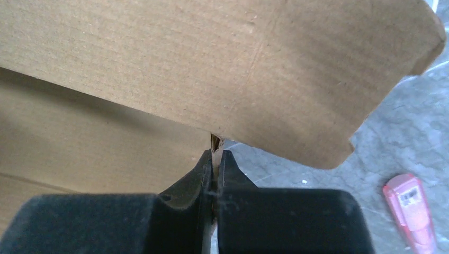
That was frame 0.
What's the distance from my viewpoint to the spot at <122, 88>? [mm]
100 mm.
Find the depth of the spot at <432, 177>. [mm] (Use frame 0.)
191 mm.
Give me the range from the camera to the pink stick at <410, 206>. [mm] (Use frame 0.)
180 mm.
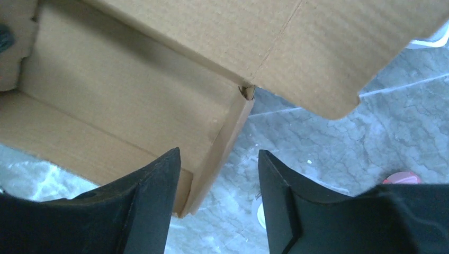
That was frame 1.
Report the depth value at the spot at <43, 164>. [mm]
207 mm.
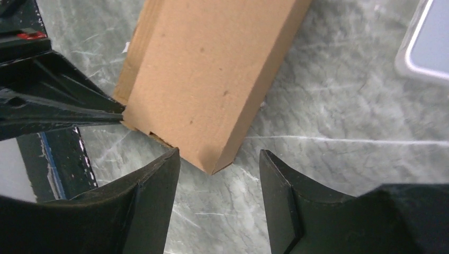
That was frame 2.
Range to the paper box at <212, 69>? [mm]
160 mm.
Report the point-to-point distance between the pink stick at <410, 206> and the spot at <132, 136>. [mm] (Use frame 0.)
220 mm.
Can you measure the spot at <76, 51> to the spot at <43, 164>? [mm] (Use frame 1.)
110 mm.
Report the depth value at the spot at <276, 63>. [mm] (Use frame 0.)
93 mm.
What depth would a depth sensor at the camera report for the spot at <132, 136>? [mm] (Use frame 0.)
161 mm.
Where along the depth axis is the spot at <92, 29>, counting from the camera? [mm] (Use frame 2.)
265 mm.
